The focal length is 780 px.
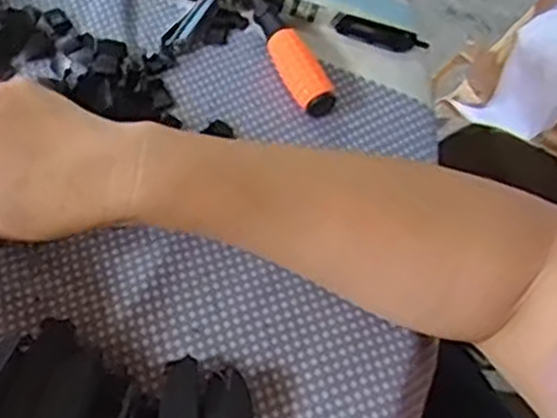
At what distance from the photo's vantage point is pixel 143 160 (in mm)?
334

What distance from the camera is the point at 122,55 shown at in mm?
450

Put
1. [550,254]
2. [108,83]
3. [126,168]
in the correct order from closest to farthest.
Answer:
1. [126,168]
2. [550,254]
3. [108,83]

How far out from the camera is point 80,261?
382 mm

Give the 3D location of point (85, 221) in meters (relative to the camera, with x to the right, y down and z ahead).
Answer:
(-0.086, 0.005, 0.336)

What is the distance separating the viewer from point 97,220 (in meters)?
0.337

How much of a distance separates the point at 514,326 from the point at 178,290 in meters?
0.155

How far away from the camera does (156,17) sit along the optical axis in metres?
0.486

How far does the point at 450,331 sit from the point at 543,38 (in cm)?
84.2

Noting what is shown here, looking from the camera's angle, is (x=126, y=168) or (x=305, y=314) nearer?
(x=126, y=168)

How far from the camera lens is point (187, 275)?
0.388m

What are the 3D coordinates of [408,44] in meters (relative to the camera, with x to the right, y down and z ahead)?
(0.079, -0.104, 0.507)

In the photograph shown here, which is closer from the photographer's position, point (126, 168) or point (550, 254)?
point (126, 168)

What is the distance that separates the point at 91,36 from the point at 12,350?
211 millimetres

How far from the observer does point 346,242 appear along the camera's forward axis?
35.9cm

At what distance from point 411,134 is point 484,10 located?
1.521 meters

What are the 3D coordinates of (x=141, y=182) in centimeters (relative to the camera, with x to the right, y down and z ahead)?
(-6.0, -1.2, 33.4)

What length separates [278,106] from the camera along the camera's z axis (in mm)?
463

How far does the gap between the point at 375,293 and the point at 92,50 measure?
0.715 ft

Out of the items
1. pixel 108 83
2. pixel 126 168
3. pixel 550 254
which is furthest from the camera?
pixel 108 83

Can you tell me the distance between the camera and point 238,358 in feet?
1.218

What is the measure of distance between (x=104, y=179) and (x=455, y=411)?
1.006 ft
